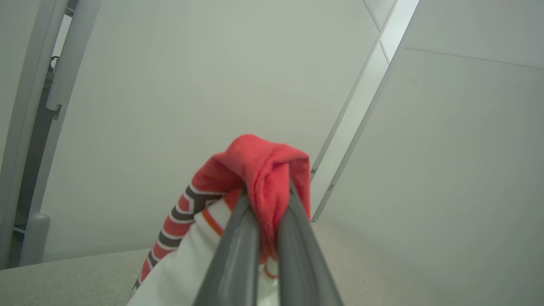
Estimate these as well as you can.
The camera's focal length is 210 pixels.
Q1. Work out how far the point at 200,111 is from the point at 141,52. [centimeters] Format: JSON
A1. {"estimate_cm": 20.3}

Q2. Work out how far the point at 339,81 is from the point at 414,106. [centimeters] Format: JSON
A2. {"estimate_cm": 35.6}

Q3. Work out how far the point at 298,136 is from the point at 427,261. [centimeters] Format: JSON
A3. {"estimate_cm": 71.3}

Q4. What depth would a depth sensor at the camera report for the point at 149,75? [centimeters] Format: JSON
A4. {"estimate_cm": 48.0}

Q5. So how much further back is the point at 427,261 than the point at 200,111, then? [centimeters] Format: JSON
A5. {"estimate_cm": 15.5}

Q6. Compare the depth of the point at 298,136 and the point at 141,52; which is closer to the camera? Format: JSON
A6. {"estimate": "point at 141,52"}

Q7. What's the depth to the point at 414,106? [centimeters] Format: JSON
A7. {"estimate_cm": 84.3}

